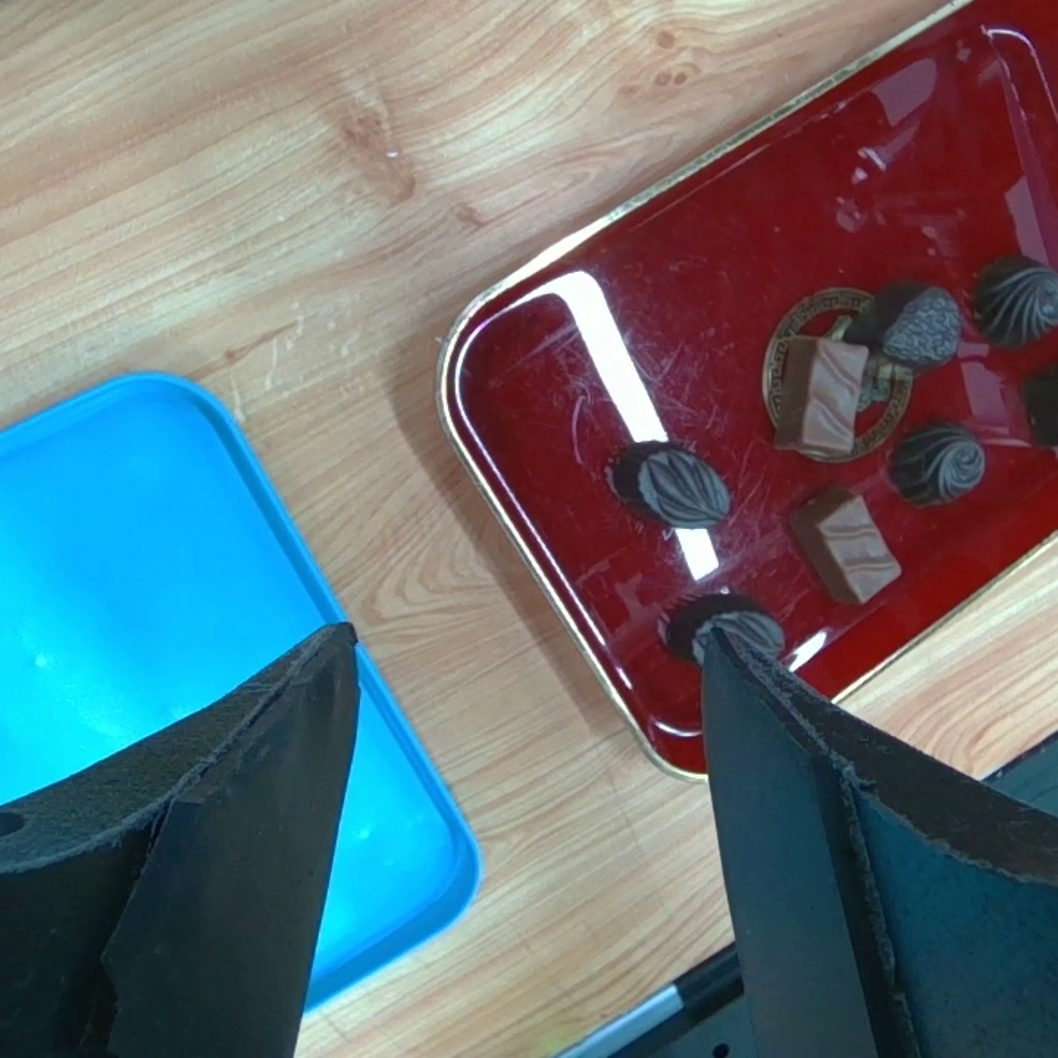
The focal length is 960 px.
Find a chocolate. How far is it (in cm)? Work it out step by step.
Location: (850, 556)
Opposite edges: (817, 496), (872, 597)
Apparent size = sqrt((872 - 817)^2 + (597 - 496)^2) = 115 px
Physical size: about 3.7 cm
Distance from the camera = focal length * physical size / apparent size = 960 * 3.7 / 115 = 30.9 cm
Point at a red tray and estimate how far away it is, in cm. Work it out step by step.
Location: (954, 159)
Opposite edges: (722, 147), (988, 582)
Apparent size = sqrt((988 - 722)^2 + (582 - 147)^2) = 510 px
Physical size: about 16.9 cm
Distance from the camera = focal length * physical size / apparent size = 960 * 16.9 / 510 = 31.8 cm
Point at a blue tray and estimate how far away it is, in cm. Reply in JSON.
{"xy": [21, 607], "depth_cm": 25.0}
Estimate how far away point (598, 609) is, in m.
0.295
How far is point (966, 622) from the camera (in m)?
0.340
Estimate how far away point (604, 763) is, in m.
0.309
